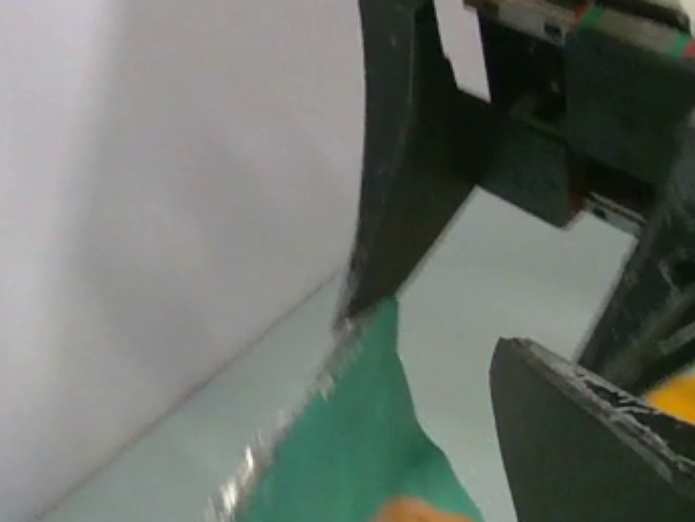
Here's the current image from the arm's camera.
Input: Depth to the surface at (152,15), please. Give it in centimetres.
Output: I'd estimate 73.6 cm.
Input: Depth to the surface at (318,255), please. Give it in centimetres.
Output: I'd estimate 94.1 cm.
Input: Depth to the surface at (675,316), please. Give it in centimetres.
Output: I'd estimate 23.4 cm.
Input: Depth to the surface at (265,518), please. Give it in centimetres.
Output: I'd estimate 24.4 cm.
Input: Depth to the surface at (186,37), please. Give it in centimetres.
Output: I'd estimate 76.4 cm.
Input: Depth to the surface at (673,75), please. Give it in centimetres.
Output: I'd estimate 21.6 cm.
